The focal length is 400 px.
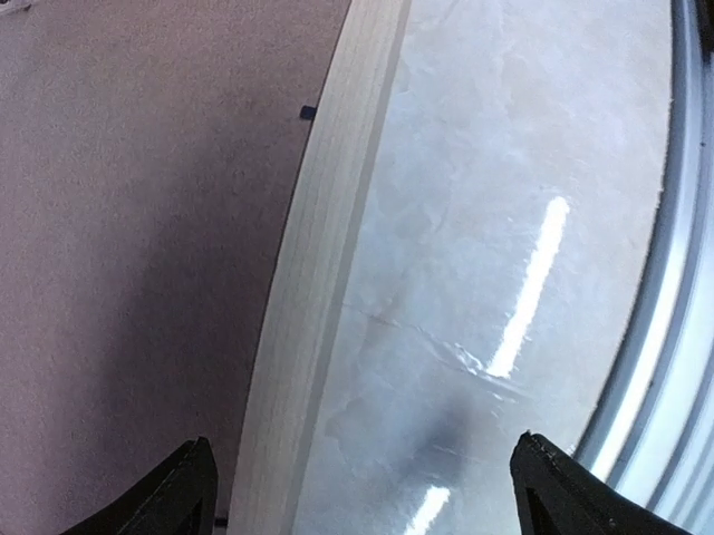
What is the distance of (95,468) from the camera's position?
0.13 m

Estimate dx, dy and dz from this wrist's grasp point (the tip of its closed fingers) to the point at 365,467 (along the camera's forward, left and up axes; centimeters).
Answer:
(3.5, -0.1, -2.1)

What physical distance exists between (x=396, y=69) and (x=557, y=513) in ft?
0.51

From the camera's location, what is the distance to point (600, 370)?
12.5 cm

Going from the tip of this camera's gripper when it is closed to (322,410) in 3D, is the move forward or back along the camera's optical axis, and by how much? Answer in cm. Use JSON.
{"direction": "forward", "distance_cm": 3.8}

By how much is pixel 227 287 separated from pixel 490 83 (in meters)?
0.13

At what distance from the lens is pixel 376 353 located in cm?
13.3

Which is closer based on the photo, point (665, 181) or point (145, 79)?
point (665, 181)

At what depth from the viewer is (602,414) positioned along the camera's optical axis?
4.86 inches

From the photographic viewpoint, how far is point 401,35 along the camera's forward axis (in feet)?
0.47

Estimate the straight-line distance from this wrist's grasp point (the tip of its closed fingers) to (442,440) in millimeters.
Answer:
46

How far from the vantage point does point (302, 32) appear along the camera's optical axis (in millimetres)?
145

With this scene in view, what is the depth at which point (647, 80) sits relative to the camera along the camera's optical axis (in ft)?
0.44

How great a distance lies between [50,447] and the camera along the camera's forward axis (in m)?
0.13

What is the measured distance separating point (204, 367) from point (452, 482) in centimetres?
10.0

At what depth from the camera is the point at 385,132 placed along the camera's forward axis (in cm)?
14.0

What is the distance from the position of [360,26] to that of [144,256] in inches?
5.12

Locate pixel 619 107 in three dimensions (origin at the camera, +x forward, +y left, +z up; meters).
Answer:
(0.133, -0.112, 0.069)

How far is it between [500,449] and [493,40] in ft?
0.53

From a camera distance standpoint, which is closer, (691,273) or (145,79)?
(691,273)

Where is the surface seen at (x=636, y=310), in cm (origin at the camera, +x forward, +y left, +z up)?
(12.6, -10.8, -1.6)

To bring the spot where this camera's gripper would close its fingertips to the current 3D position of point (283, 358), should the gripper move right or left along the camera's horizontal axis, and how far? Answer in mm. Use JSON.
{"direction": "left", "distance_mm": 27}

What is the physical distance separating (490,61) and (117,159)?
6.44 inches

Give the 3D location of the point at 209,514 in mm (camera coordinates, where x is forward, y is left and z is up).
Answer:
(86, 40, -66)
